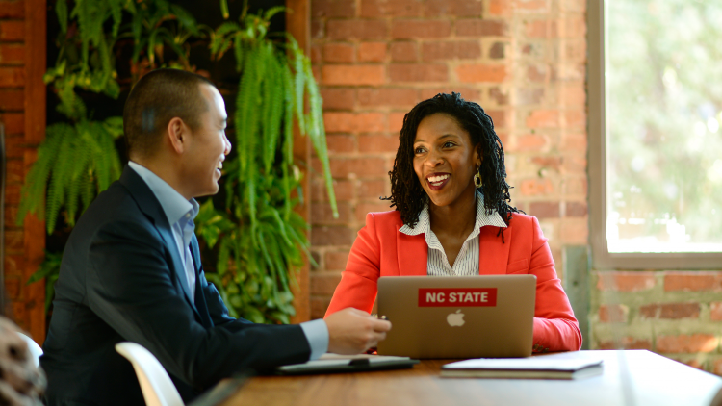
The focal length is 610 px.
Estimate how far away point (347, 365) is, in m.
1.25
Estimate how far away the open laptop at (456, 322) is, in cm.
134.0
